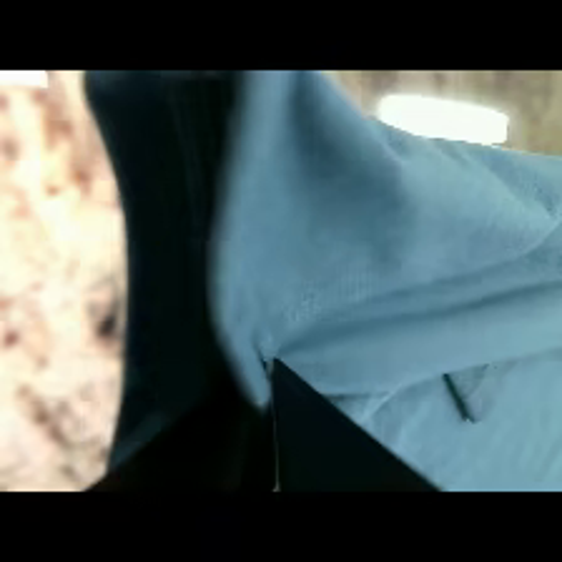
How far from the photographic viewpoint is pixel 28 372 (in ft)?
0.482

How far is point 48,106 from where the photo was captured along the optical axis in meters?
0.137

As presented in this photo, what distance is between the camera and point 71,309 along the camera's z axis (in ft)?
0.491

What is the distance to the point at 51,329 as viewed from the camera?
14.8cm

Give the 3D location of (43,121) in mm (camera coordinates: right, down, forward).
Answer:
(-50, -38, 137)

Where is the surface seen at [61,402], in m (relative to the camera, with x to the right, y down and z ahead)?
(-0.051, 0.029, 0.153)

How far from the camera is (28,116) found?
0.135 m

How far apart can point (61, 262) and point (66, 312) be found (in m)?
0.013

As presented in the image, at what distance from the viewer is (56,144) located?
13.9 cm

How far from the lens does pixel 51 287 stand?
0.146 meters

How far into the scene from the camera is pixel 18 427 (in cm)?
14.9

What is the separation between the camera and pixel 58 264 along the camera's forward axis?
0.146 m

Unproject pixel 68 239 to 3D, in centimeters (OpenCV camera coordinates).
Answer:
(-4.7, -1.2, 14.6)

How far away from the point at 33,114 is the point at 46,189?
0.017 metres
